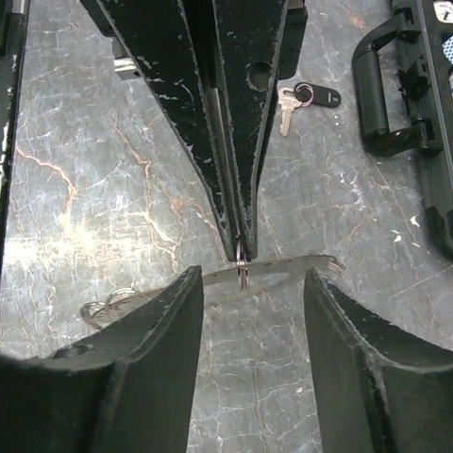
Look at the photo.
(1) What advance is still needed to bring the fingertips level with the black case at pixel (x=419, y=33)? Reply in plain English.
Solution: The black case lies ahead of the gripper tips, along the gripper axis, by 294 mm.
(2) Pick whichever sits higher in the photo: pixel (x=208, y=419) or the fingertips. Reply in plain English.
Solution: In the photo, the fingertips appear higher than pixel (x=208, y=419).
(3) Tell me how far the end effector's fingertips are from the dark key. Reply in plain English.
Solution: From the fingertips, the distance to the dark key comes to 295 mm.
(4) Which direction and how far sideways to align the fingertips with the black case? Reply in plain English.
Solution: The lateral shift required before the jaws line up with the black case is 151 mm to the right.
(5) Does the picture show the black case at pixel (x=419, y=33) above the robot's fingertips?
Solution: Yes.
